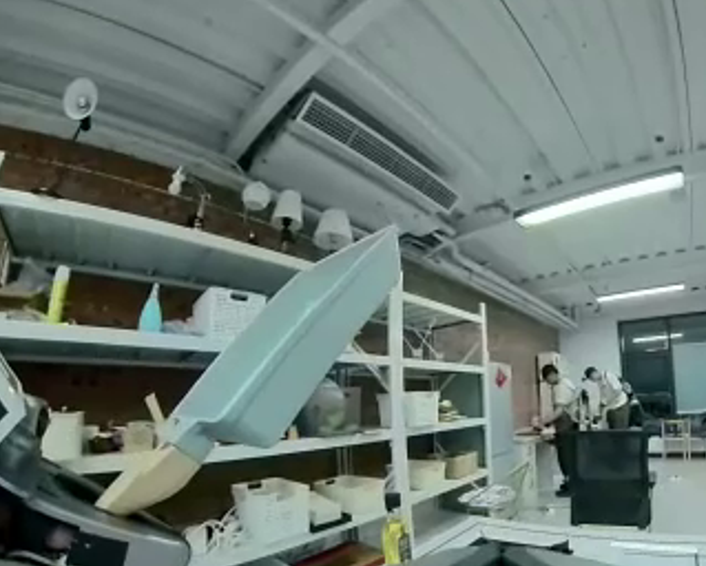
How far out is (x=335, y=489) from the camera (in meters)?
1.668

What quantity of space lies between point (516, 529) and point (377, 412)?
1.962 metres

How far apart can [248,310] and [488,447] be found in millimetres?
2074

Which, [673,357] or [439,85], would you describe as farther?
[673,357]

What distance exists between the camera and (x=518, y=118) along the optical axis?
81.01 inches

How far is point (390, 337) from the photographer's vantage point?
203.9 centimetres

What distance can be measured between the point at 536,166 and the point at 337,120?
151.2 centimetres

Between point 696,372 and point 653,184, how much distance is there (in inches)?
159.82

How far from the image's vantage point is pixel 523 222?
2.413m

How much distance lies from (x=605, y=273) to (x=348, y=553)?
4.377 meters

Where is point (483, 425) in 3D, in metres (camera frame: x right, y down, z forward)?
(1.035, 1.170, 2.468)

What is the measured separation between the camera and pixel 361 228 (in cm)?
299.6

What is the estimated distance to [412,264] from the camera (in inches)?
136.59

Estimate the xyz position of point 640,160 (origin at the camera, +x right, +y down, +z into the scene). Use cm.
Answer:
(202.1, -112.8, 198.8)

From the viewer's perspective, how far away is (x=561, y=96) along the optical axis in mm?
1791

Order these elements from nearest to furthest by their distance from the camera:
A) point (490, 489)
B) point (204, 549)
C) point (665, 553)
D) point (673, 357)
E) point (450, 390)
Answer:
point (665, 553)
point (204, 549)
point (490, 489)
point (450, 390)
point (673, 357)

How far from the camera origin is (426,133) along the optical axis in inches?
94.43

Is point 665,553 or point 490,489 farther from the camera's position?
point 490,489

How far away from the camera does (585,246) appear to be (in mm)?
3393

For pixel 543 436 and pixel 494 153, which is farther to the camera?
pixel 543 436

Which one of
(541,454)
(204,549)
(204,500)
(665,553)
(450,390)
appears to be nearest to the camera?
(665,553)

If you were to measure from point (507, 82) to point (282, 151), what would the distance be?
4.514 feet

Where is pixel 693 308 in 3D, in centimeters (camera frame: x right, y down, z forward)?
(517.9, -0.1, 350.4)
